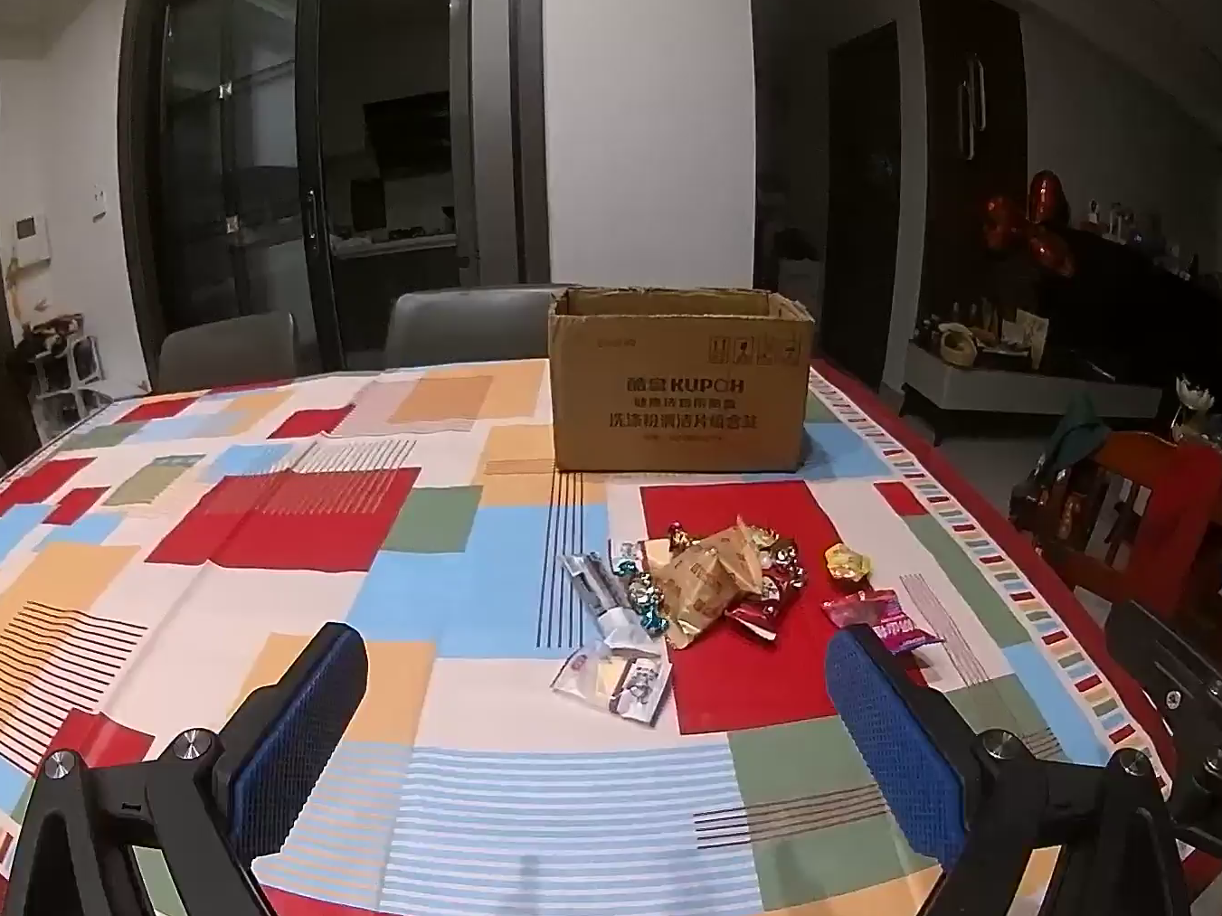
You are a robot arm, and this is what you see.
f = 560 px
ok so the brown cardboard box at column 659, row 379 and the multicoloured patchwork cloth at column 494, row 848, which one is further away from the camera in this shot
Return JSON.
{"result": "brown cardboard box"}
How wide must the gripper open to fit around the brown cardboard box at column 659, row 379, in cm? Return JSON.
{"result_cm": 22.9}
